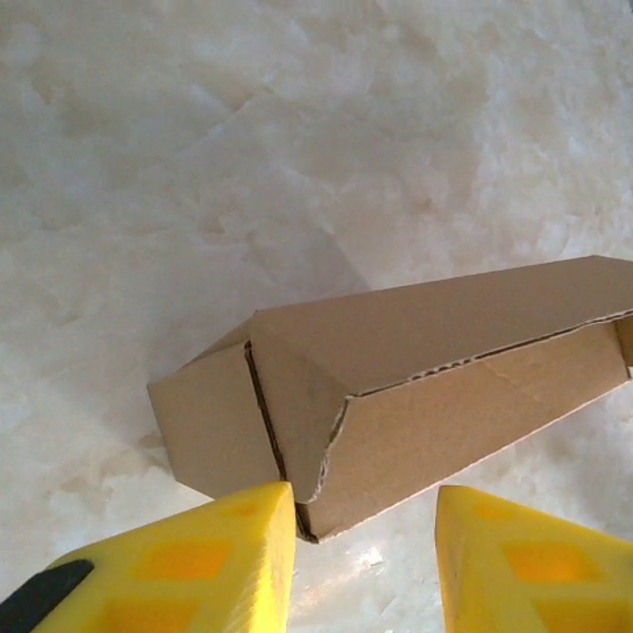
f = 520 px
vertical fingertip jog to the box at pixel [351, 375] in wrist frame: 1.8 cm up
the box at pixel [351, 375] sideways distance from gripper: 0.3 cm left
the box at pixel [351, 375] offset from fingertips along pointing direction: 1.7 cm
